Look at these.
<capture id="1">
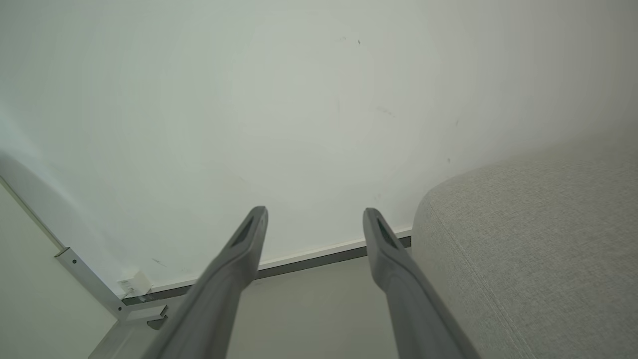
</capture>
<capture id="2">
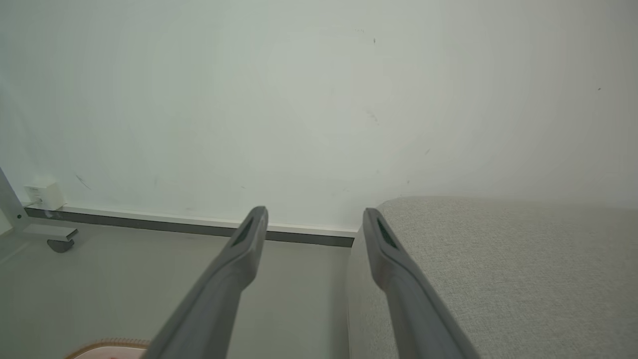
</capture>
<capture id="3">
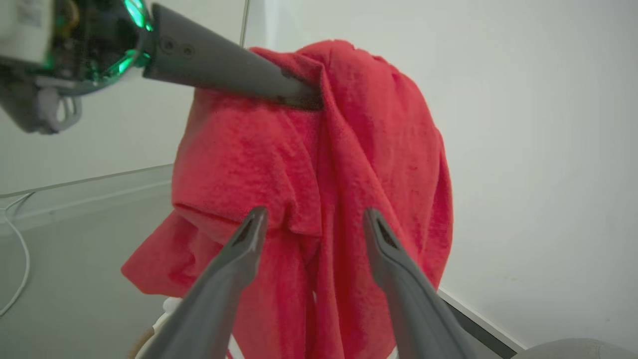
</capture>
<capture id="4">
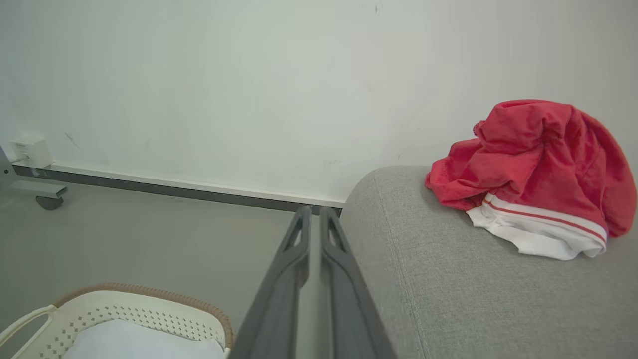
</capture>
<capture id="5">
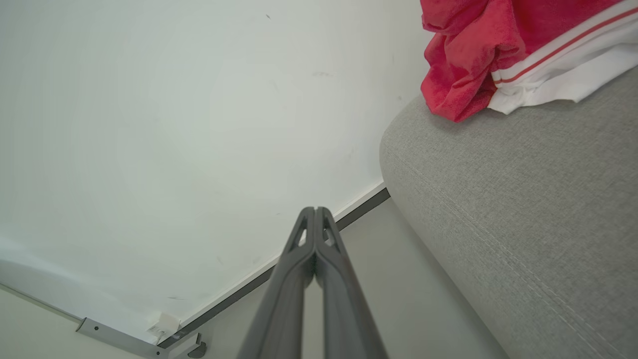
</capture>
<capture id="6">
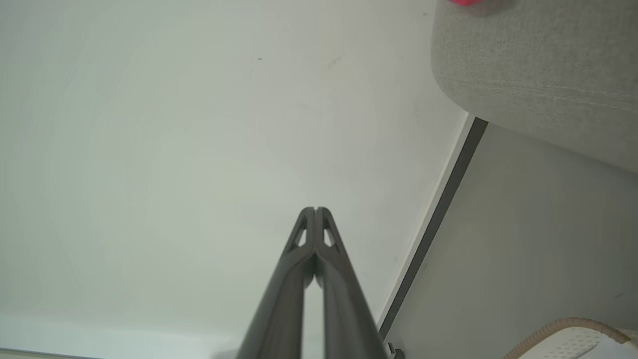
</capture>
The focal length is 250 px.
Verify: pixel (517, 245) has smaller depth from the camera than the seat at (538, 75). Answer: nope
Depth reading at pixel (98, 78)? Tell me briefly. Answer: Maybe 20.7in.
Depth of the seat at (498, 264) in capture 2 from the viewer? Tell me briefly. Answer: About 11.1in from the camera.
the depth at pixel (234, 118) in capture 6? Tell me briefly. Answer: Maybe 23.2in.
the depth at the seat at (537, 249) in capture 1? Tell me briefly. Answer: 9.3in or so.
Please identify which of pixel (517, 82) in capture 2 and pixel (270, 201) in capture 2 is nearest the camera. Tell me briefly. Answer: Pixel (517, 82) in capture 2, by the look of it.
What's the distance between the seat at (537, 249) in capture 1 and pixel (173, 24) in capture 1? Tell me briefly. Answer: Just about 30.2in.
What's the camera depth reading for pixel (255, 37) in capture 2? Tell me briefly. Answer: About 21.4in from the camera.
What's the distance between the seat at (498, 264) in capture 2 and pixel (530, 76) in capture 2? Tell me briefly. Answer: approx 20.1in
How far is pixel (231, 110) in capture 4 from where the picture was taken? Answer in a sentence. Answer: Pixel (231, 110) in capture 4 sits about 26.3in away.
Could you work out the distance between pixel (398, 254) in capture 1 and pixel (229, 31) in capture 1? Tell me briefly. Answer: Roughly 25.2in.
